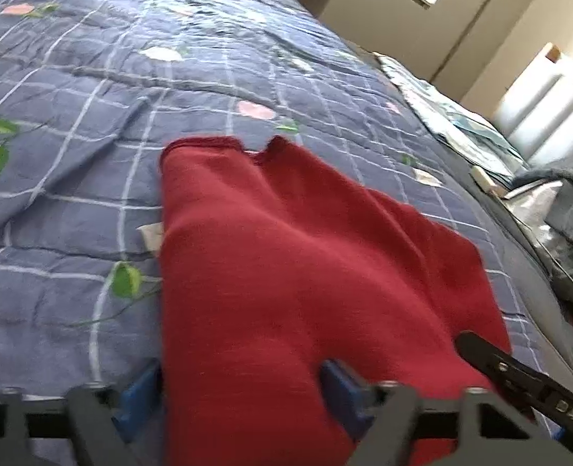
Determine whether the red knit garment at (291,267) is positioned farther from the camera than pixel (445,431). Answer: yes
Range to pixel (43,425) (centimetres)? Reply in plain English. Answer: The z-distance from the camera to pixel (43,425) is 7.1 cm.
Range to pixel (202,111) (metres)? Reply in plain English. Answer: The distance from the camera to pixel (202,111) is 0.344 m.
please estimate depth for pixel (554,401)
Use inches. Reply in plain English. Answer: Along the camera's viewing axis, pixel (554,401) is 6.5 in out.
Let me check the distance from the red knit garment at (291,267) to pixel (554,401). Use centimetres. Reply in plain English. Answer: The straight-line distance between the red knit garment at (291,267) and pixel (554,401) is 16.6 cm.
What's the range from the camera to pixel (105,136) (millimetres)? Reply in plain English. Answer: The distance between the lens and pixel (105,136) is 266 mm.
